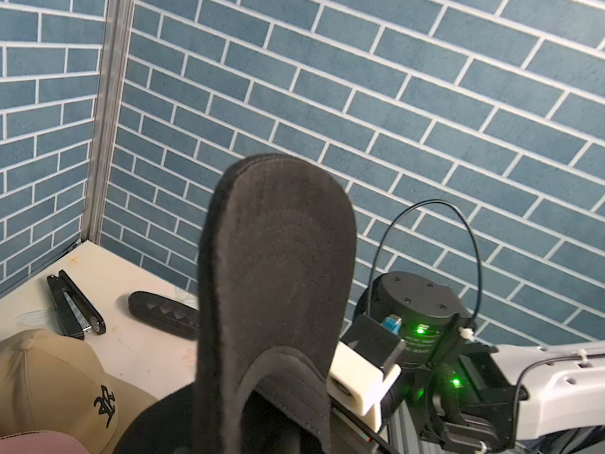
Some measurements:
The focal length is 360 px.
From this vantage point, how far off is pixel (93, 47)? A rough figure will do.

22 inches.

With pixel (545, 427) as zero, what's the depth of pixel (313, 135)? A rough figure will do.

12 inches.

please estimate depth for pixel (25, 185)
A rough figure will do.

20 inches.

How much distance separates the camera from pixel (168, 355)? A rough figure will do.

23 inches.

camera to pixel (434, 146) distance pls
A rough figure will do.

25 inches.

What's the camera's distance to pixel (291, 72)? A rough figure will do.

24 inches.

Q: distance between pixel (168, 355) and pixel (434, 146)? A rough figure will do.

21 inches.

